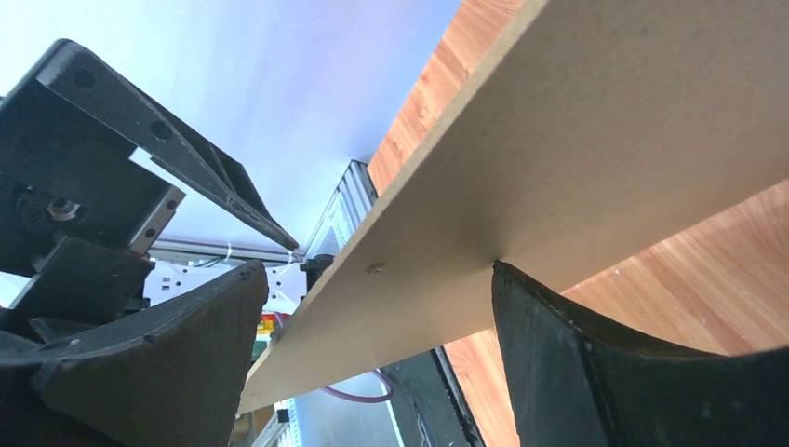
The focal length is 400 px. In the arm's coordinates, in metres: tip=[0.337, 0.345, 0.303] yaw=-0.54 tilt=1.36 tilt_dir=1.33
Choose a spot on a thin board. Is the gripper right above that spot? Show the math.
Thin board: pixel (609, 132)
Where the gripper would land: (684, 313)
Gap right in the picture ≈ 0.086 m, after correcting for the viewing angle (in raw pixels, the point is left of the landing spot)
Gap up in the picture ≈ 0.019 m
Picture right, in the arm's axes = (cos(yaw), sin(yaw)) = (cos(-0.54), sin(-0.54)) = (0.858, -0.514)
Picture up, in the arm's axes = (-sin(yaw), cos(yaw)) = (0.514, 0.858)
Move = gap right × picture right + gap up × picture up = 0.086 × (0.858, -0.514) + 0.019 × (0.514, 0.858) = (0.084, -0.028) m
Target = tip + move = (0.337, 0.345) + (0.084, -0.028) = (0.421, 0.317) m
Distance to move = √(0.084² + (-0.028)²) = 0.089 m
Lined up (within 0.02 m)? 0.089 ≥ 0.02, so no
